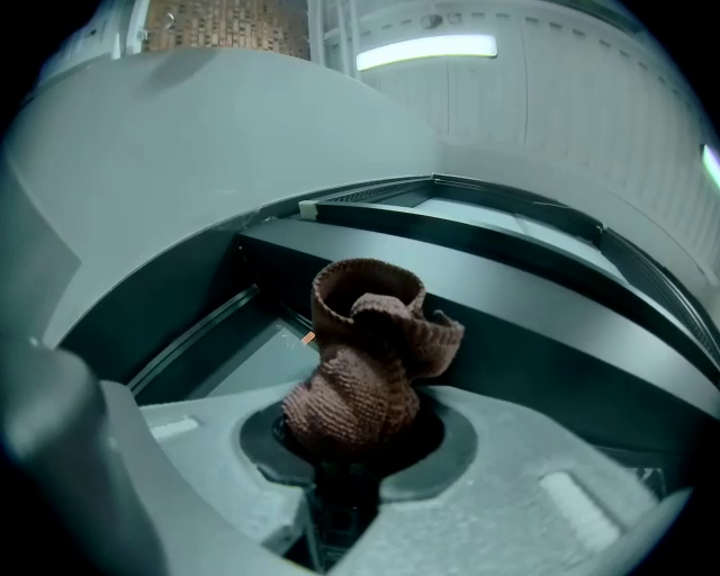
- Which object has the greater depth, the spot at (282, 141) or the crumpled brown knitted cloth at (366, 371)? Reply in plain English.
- My answer is the spot at (282, 141).
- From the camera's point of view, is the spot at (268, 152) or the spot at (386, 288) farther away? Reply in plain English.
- My answer is the spot at (268, 152).
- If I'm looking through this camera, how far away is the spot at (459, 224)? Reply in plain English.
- Maybe 5.1 inches.
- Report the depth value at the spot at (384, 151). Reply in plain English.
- Roughly 17.0 inches.
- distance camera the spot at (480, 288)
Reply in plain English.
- Maybe 3.1 inches.
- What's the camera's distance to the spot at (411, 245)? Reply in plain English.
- It's 4.9 inches away.
